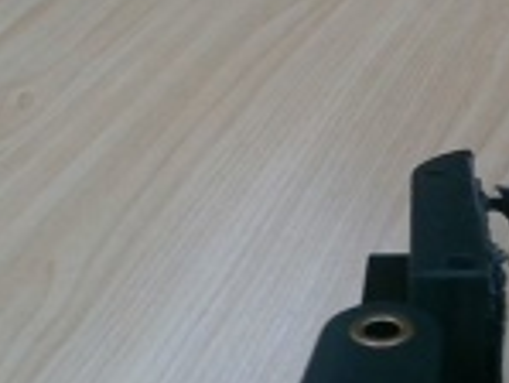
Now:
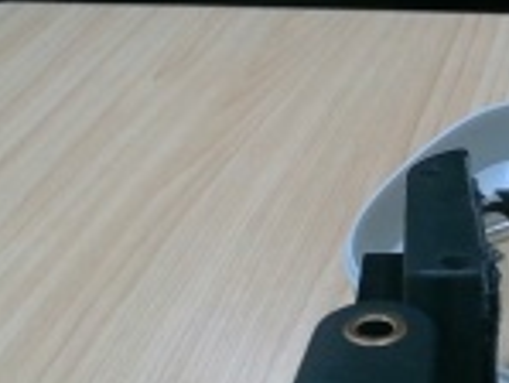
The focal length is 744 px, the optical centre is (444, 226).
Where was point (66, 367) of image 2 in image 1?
[155, 203]
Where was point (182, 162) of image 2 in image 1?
out of view
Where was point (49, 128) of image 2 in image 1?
out of view
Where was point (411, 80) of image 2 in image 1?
out of view
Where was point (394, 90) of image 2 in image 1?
out of view
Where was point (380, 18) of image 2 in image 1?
out of view
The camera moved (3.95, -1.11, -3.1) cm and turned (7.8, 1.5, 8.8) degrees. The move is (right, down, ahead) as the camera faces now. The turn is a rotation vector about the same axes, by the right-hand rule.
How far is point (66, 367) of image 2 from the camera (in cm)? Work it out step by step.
Same point in image 1: (155, 203)
Lens distortion: small
With the camera's turn undone = (155, 203) rotated by (-7.8, -1.5, -8.8) degrees = (137, 352)
Disparity in x = 137 − 66 = 71 px
Pixels from centre = 137 − 444 = -307 px
Depth = (focal length × move right − pixels from centre × move ahead) / disparity = (744 × 3.95 − (-307) × (-3.1)) / 71 = (2938.8 − 951.7) / 71 = 1987.1 / 71 = 28.0 cm
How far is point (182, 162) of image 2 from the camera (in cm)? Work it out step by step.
Same point in image 1: out of view, so can't triangulate
Depth ≈ 35.5 cm
